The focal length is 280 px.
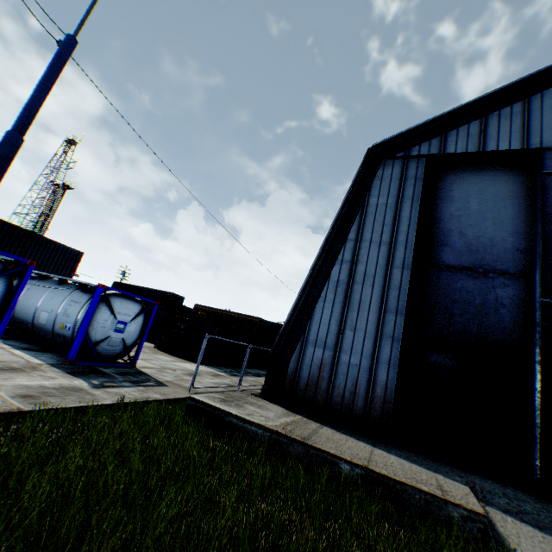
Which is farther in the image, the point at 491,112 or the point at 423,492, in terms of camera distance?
the point at 491,112

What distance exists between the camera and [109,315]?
1102cm

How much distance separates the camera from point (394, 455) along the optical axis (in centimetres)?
705

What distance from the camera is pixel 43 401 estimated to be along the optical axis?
6.02 m

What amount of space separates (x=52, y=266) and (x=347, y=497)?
83.1 feet

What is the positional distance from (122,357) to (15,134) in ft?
30.1

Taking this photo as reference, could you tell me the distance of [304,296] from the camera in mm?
10992

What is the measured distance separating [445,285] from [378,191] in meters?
4.54

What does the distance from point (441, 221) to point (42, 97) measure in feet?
40.4

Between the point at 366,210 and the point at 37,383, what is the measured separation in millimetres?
12028

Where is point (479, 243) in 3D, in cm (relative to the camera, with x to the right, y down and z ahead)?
(723, -115, 983)

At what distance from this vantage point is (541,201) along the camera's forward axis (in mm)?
8977

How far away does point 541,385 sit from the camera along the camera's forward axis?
297 inches

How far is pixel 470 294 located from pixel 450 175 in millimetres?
4923

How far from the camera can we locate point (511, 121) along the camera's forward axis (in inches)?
407

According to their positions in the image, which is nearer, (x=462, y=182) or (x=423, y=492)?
(x=423, y=492)

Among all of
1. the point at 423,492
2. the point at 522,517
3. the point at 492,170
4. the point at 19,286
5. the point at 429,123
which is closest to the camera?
the point at 423,492

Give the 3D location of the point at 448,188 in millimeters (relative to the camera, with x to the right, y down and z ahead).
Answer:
(6785, -3452, 10883)

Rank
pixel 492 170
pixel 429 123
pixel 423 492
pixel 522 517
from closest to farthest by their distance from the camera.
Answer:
pixel 423 492
pixel 522 517
pixel 492 170
pixel 429 123

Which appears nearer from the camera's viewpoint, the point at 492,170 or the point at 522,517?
the point at 522,517

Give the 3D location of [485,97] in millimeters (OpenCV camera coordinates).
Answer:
(8087, -6920, 10672)

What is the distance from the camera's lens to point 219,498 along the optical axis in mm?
3910

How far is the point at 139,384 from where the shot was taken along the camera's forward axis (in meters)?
9.59
